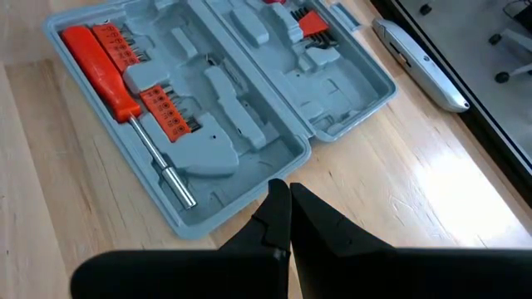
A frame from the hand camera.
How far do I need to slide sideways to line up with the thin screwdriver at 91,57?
0.146 m left

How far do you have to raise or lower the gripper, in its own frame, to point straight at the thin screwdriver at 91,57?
0.050 m up

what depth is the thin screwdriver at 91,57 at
0.207 m

